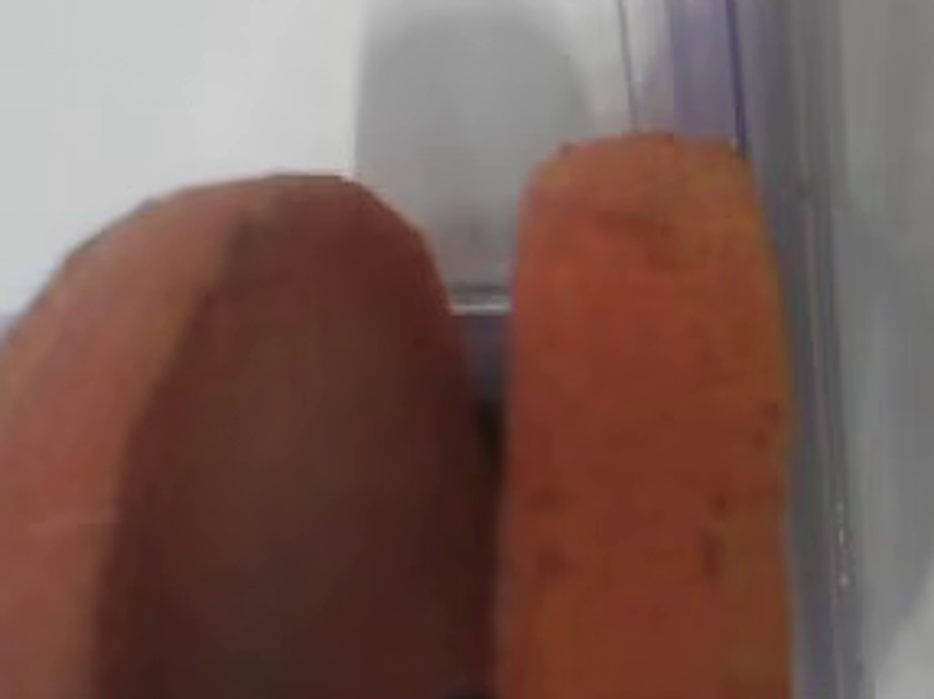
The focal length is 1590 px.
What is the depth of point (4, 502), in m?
0.10
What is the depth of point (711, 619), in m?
0.09
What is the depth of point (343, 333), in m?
0.13
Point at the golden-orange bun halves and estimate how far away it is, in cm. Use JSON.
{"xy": [639, 671], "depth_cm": 8.9}
